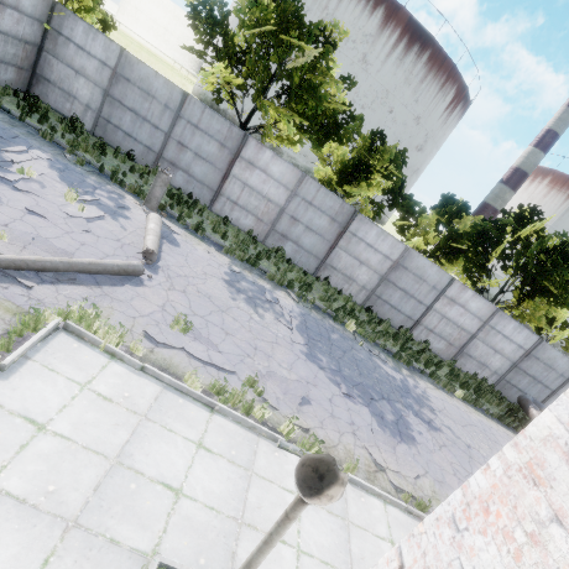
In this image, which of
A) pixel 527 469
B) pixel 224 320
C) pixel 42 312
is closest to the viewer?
pixel 527 469

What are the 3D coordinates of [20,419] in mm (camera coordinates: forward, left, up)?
(5149, 3421, -1784)

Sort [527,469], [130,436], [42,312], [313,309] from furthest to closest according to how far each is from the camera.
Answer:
1. [313,309]
2. [42,312]
3. [130,436]
4. [527,469]

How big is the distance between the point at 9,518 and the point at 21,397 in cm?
177

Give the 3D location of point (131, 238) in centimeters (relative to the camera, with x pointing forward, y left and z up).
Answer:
(1179, 434, 125)

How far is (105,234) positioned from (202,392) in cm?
585

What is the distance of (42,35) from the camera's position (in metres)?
17.5

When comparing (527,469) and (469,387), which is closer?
(527,469)

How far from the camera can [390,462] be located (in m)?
9.00

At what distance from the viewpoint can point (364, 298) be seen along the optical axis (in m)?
19.7

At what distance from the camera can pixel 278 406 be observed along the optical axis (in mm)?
8535

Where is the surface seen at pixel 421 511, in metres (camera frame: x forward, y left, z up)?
(7.95, -2.97, -4.93)

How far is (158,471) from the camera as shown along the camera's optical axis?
553cm

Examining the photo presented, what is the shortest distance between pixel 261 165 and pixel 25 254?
38.7ft

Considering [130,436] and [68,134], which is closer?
[130,436]

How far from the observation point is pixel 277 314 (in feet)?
42.5

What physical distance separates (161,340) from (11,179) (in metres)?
6.11

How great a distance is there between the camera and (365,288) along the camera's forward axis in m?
19.5

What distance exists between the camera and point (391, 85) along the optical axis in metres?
74.3

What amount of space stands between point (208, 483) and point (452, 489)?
23.0ft

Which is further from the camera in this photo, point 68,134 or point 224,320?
point 68,134

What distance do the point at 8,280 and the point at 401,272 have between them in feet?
52.2

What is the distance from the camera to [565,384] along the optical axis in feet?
65.6
